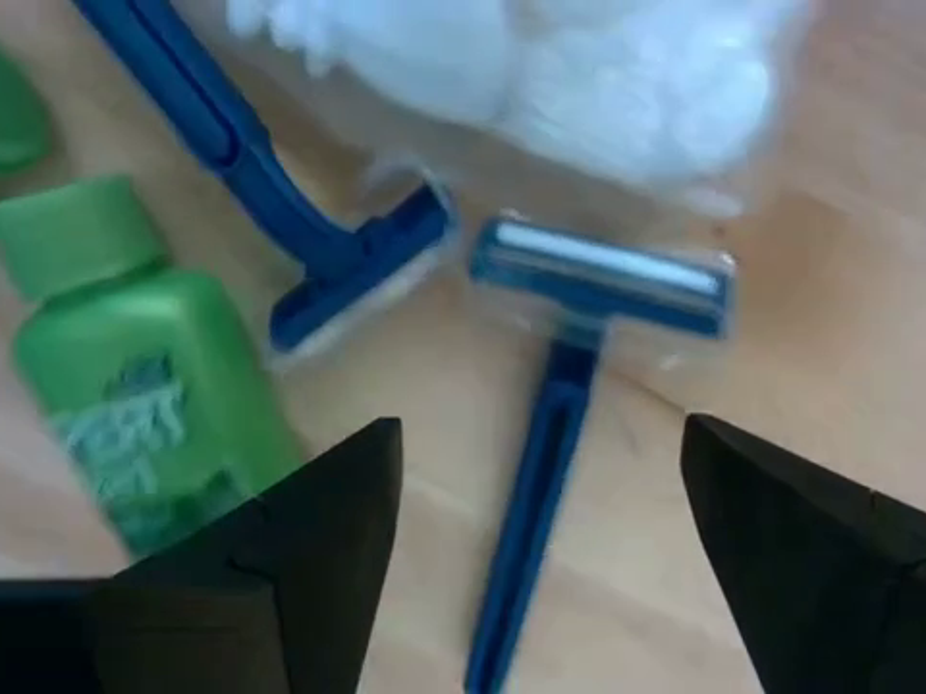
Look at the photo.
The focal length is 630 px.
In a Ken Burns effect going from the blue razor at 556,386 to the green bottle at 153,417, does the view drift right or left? left
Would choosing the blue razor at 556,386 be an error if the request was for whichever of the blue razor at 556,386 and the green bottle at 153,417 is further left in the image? yes
